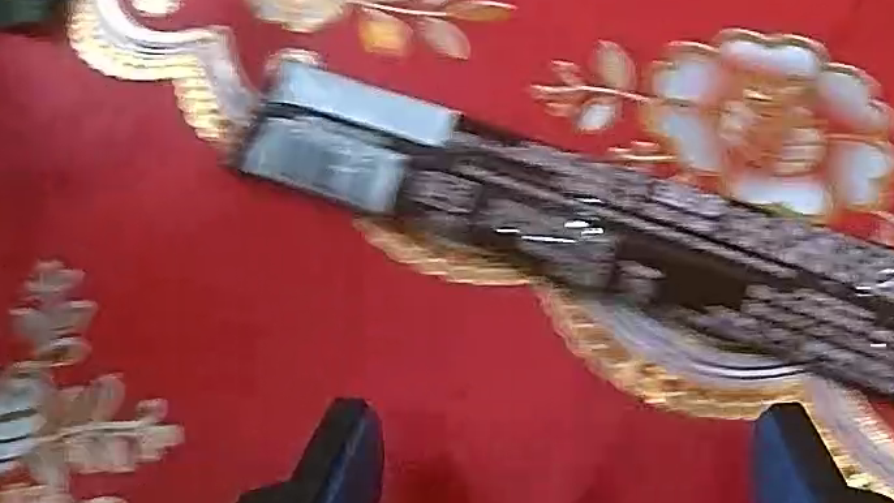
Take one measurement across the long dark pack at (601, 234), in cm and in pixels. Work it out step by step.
Real span ≈ 2.3 cm
Endpoints: (582, 292), (625, 167)
Span in pixels = √((625 − 582)² + (292 − 167)²) = 132 px
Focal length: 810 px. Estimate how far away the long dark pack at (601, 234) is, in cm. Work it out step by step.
Depth = focal length × real span / span in pixels = 810 × 2.3 / 132 = 14.1 cm
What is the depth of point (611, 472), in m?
0.13
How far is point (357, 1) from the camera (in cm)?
17.4
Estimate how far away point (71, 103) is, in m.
0.17
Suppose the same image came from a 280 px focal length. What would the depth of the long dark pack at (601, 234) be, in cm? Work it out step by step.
Depth = focal length × real span / span in pixels = 280 × 2.3 / 132 = 4.9 cm
